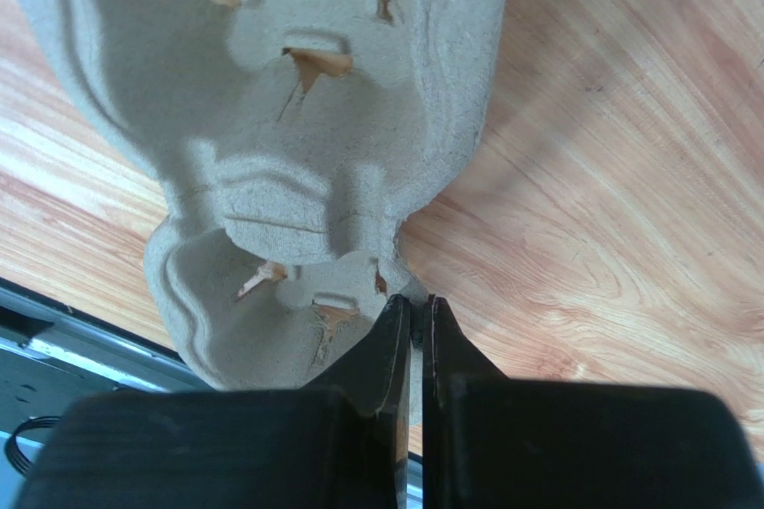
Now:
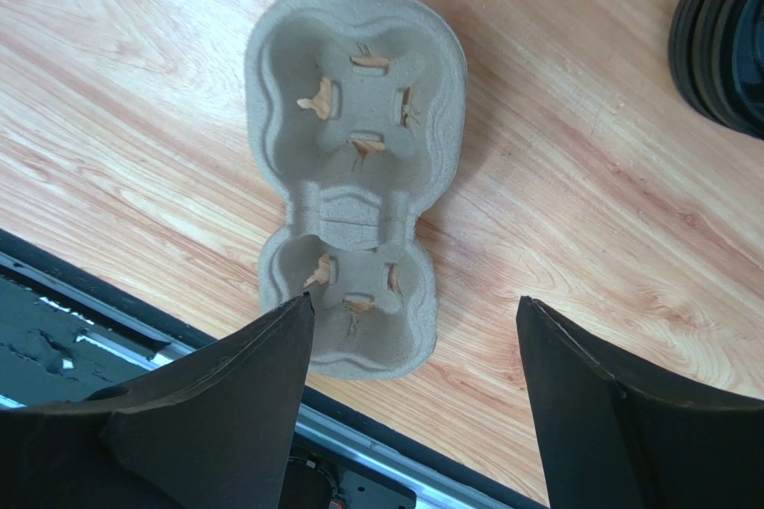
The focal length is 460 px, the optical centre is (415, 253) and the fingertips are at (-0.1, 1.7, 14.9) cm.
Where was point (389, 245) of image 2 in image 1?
[360, 252]
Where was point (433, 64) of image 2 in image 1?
out of view
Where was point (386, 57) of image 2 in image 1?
out of view
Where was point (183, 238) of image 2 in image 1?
[29, 189]
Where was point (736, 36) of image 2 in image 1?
out of view
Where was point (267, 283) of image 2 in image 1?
[166, 303]
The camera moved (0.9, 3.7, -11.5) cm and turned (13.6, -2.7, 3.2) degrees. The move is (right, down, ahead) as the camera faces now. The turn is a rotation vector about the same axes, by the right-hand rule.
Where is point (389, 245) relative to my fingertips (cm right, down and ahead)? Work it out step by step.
In image 1: (360, 252)
Lens distortion: small
Corrected for the turn = (360, 252) rotated by (-13.6, 2.7, -3.2) degrees = (384, 366)
Parallax in y = 366 - 245 = 121 px
Pixels from centre = 366 - 253 = 113 px
Depth = (focal length * move down - pixels from centre * move ahead) / parallax = (460 * 3.7 - 113 * (-11.5)) / 121 = (1702 - (-1299.5)) / 121 = 3001.5 / 121 = 24.8 cm
Right of the camera = (x - centre x) * depth / focal length = (389 - 415) * 24.8 / 460 = -1.4 cm
Down from the camera = (y - centre y) * depth / focal length = (245 - 253) * 24.8 / 460 = -0.4 cm
Offset = (right, down, depth) - fingertips = (-1.4, -0.4, 24.8) - (-0.1, 1.7, 14.9) = (-1.3, -2.1, 9.9) cm
Is that point where the fingertips would close? no
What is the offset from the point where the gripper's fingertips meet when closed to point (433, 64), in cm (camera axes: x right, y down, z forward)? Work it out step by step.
In image 1: out of view, so can't triangulate
Depth: about 20.3 cm
Right of the camera = (x - centre x) * depth / focal length = (433 - 415) * 20.3 / 460 = 0.8 cm
Down from the camera = (y - centre y) * depth / focal length = (64 - 253) * 20.3 / 460 = -8.3 cm
Offset = (right, down, depth) - fingertips = (0.8, -8.3, 20.3) - (-0.1, 1.7, 14.9) = (0.9, -10.0, 5.4) cm
Is that point where the fingertips would close? no
